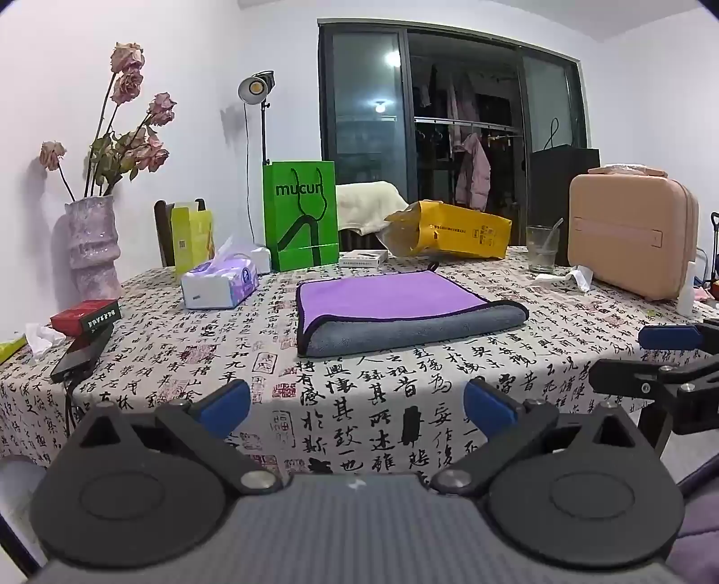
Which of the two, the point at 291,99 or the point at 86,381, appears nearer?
the point at 86,381

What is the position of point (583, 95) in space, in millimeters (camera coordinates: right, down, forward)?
(2004, -1813, 2054)

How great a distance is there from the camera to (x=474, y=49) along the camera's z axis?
2211 mm

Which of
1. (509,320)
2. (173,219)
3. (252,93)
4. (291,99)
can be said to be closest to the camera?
(509,320)

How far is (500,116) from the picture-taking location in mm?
3301

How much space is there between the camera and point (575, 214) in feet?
2.060

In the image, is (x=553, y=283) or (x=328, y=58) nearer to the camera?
(x=553, y=283)

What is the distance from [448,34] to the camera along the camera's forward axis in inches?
78.65

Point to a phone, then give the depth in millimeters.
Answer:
(79, 357), 313 millimeters

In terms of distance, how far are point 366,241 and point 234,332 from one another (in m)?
1.380

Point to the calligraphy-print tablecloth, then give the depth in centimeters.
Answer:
(382, 387), 29.6 centimeters

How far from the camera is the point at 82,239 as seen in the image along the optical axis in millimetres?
516

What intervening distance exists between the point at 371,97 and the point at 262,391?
8.020 feet

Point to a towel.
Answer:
(396, 310)

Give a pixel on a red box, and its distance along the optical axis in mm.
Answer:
[86,317], 416 mm

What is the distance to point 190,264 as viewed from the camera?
0.713m

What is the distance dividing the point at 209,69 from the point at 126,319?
1.569m

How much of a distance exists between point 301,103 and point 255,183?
2.133 ft

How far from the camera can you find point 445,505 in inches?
2.06

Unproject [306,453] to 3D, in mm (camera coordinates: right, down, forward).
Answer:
(-48, 146, 293)

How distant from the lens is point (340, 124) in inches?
86.95
